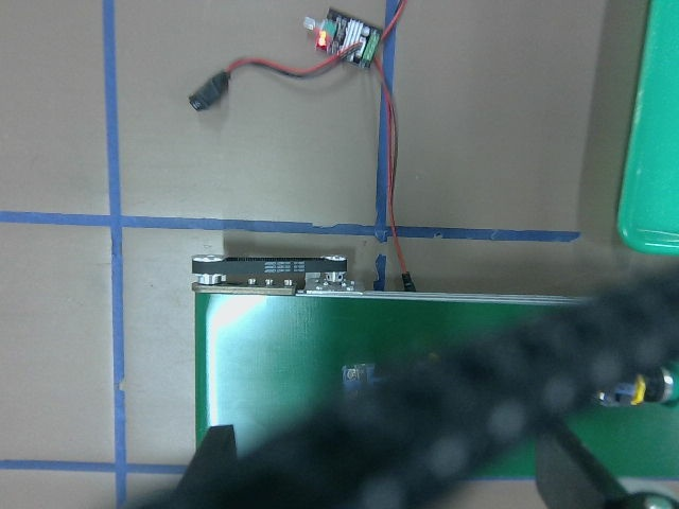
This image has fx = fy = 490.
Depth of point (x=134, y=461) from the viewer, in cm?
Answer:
47.3 cm.
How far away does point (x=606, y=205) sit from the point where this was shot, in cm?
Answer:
About 45.3 cm from the camera.
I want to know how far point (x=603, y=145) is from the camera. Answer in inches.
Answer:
Depth: 17.6 in.
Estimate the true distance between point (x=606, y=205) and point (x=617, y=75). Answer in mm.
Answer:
Roughly 115 mm.
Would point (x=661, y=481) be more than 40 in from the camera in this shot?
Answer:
No
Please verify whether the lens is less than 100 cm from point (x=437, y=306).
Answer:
Yes
